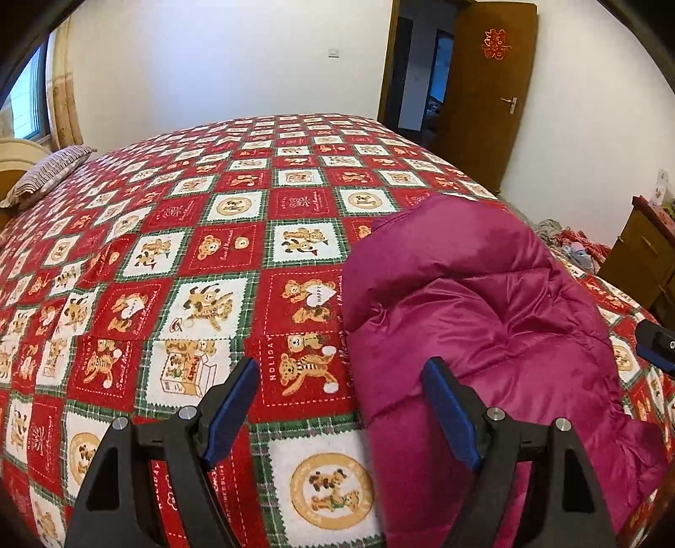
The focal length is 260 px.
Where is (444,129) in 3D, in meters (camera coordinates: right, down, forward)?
(1.097, -1.694, 2.198)

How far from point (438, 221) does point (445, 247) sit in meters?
0.02

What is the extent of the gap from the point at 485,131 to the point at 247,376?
98.72 inches

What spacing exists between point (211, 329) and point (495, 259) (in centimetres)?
22.1

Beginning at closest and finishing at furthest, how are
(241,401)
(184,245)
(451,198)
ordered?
(241,401), (451,198), (184,245)

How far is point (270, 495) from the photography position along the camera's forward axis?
117mm

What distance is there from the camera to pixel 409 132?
353.9 centimetres

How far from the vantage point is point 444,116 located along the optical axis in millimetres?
2110

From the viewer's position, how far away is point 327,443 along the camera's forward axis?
5.76 inches

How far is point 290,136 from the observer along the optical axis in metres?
0.66

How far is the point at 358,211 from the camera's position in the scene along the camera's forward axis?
351 mm

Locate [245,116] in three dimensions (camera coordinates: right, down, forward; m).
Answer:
(-0.728, -1.342, 1.576)

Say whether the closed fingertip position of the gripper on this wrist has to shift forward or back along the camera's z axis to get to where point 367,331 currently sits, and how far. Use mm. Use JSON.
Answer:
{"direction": "forward", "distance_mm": 29}

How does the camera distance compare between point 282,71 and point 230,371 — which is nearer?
point 230,371

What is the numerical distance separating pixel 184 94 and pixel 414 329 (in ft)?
7.24

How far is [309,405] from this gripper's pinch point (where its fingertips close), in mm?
59

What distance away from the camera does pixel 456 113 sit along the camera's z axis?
76.32 inches

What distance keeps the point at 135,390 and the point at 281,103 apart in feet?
7.00

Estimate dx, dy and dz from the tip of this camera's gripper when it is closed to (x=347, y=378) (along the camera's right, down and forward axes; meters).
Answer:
(0.006, 0.029, 0.052)

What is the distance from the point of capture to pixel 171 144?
2.213 feet

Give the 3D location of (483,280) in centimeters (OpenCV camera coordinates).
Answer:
(8.9, -0.6, 14.4)

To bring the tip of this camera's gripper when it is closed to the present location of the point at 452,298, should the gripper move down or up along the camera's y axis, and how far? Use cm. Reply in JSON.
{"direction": "up", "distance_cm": 3.0}

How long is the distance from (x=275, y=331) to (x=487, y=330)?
0.509 feet

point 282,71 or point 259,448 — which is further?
point 282,71

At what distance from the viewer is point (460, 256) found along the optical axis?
0.481 feet

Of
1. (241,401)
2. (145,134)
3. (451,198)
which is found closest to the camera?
(241,401)

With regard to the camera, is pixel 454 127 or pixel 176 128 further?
pixel 454 127
